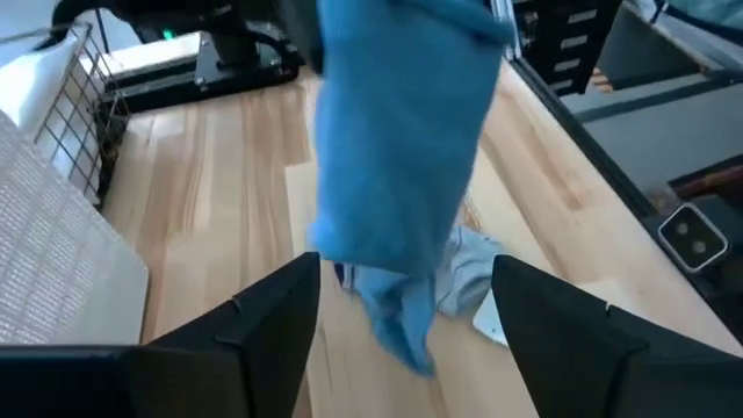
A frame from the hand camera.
### Find: distance between gripper tips and the cloth at x=413, y=50.
6.4 cm

